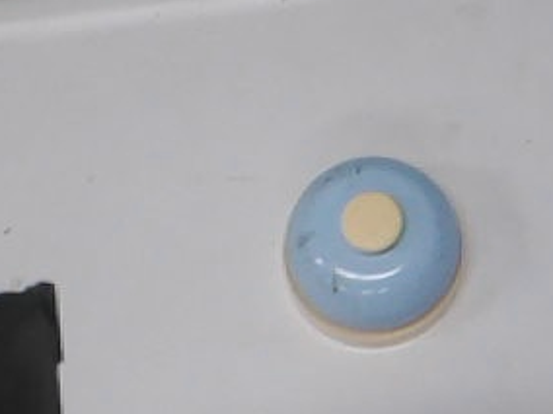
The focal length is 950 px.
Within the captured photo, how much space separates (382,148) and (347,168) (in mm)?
39

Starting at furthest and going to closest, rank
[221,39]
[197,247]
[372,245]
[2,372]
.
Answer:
[221,39]
[197,247]
[372,245]
[2,372]

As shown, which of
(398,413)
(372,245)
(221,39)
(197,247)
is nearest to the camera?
(372,245)

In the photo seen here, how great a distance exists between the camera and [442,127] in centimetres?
35.5

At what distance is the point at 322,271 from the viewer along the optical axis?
0.309 metres

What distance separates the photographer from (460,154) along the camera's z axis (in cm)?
35.1

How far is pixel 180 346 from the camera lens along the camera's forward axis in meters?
0.340

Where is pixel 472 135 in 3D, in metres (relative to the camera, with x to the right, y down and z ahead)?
(0.073, -0.027, 0.352)

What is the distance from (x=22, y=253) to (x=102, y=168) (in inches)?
1.59

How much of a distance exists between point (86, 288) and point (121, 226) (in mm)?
25

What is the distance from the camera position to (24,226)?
0.360 metres

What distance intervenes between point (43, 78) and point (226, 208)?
0.090 meters

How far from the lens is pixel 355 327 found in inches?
12.52

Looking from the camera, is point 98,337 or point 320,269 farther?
point 98,337

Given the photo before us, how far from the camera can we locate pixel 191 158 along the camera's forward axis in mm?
362

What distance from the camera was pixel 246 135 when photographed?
36.2 centimetres

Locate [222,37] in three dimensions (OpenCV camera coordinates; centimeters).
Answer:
(-2.1, -6.7, 37.7)

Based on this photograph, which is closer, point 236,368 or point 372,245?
point 372,245

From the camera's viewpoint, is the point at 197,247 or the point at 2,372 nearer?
the point at 2,372

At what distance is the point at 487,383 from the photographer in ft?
1.062

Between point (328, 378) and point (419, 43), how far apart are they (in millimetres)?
133

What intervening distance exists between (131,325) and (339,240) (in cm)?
8.4

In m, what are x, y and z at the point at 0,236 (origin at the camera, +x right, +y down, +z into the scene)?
(-0.097, 0.010, 0.360)
